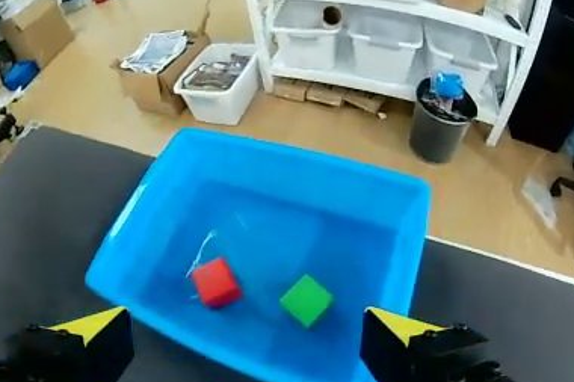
Query: How wide should I open the fingers to get around the green cube at (305, 301)?
[a] 1.8 cm [b] 4.9 cm [c] 8.0 cm [d] 3.0 cm
Result: d
Query: 1.5 cm wide hole, the red cube at (215, 283) pass or not
[a] No [b] Yes
Result: a
Query: Estimate the camera's range to the red cube at (215, 283).
[a] 49.1 cm [b] 24.3 cm
Result: b
Query: The blue plastic box at (286, 212) vs the green cube at (305, 301), which is nearer the lens?
[a] the blue plastic box [b] the green cube
Result: b
Query: Kindly provide the distance between the green cube at (305, 301) and the red cube at (215, 283).
[a] 7.1 cm [b] 14.9 cm [c] 64.3 cm [d] 30.9 cm
Result: a
